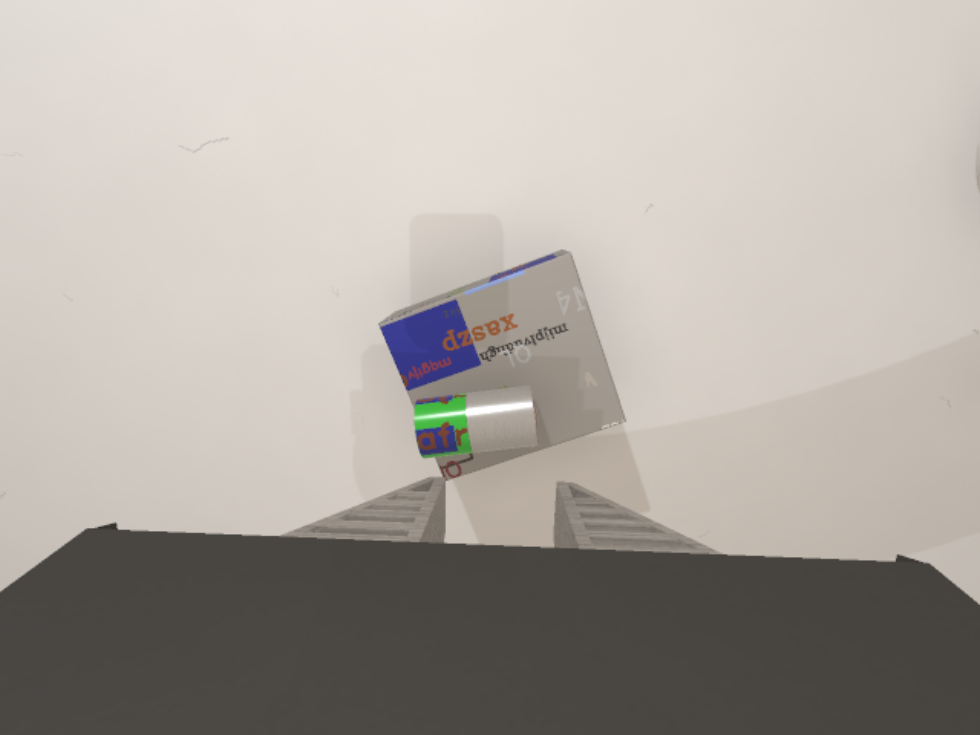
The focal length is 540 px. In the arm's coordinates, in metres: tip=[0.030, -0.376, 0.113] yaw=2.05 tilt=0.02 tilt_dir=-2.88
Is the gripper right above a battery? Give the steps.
Battery: pixel (476, 421)
Where the gripper would land: (503, 359)
Offset right in the picture ~ -0.010 m
Offset up in the picture ~ -0.021 m
Picture right, in the arm's axes = (cos(yaw), sin(yaw)) = (cos(2.05), sin(2.05)) = (-0.461, 0.887)
Picture up, in the arm's axes = (-sin(yaw), cos(yaw)) = (-0.887, -0.461)
Move = offset right * picture right + offset up * picture up = -0.010 * (-0.461, 0.887) + (-0.021) * (-0.887, -0.461) = (0.023, 0.001) m
Target = tip + move = (0.030, -0.376) + (0.023, 0.001) = (0.053, -0.375) m
Distance to move = sqrt(0.023**2 + 0.001**2) = 0.023 m
Lined up (within 0.02 m)? 0.023 >= 0.02, so no
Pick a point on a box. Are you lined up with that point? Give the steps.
Box: pixel (509, 351)
Where the gripper would land: (503, 359)
Offset right in the picture ~ 0.002 m
Offset up in the picture ~ 0.004 m
Picture right, in the arm's axes = (cos(yaw), sin(yaw)) = (cos(2.05), sin(2.05)) = (-0.461, 0.887)
Picture up, in the arm's axes = (-sin(yaw), cos(yaw)) = (-0.887, -0.461)
Move = offset right * picture right + offset up * picture up = 0.002 * (-0.461, 0.887) + 0.004 * (-0.887, -0.461) = (-0.004, 0.000) m
Target = tip + move = (0.030, -0.376) + (-0.004, 0.000) = (0.026, -0.376) m
Distance to move = sqrt((-0.004)**2 + 0.000**2) = 0.004 m
Lined up (within 0.02 m)? 0.004 < 0.02, so yes
